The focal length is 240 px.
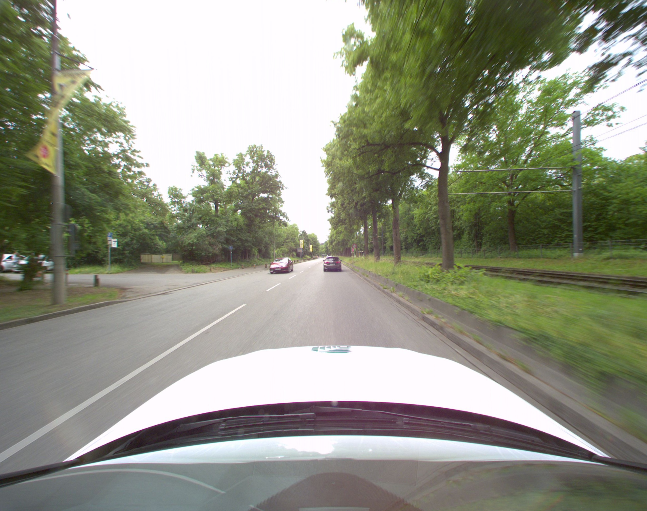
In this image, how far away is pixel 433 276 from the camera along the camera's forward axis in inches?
361

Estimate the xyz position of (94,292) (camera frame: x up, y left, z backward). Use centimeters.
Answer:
(-175, 1069, -1108)

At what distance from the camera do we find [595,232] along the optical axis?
62.2ft

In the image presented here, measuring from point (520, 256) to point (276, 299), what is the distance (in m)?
24.8

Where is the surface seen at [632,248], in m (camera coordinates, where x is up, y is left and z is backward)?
(0.33, -19.57, -15.57)

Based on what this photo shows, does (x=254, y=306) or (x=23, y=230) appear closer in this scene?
(x=254, y=306)

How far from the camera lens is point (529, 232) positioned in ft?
78.4

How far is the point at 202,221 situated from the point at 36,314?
1052 inches

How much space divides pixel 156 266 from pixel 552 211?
4021 cm

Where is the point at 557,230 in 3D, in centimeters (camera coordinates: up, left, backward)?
(200, -1981, -2087)

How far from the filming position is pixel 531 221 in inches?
941

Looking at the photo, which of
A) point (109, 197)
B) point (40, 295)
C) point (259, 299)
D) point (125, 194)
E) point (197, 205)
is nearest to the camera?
point (259, 299)

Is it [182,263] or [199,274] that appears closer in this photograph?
[199,274]

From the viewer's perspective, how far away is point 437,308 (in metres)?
5.90

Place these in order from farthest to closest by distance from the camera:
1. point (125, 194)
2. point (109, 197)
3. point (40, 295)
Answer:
point (109, 197), point (125, 194), point (40, 295)

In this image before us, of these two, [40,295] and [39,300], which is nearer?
[39,300]

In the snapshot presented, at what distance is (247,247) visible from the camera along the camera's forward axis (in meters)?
32.8

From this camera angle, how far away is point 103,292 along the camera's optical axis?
11.4 m

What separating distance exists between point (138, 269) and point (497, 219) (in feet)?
133

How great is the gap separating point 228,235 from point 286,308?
93.1 feet

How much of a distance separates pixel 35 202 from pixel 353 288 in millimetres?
14393

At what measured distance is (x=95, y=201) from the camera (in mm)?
11108

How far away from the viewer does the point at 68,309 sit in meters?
7.40
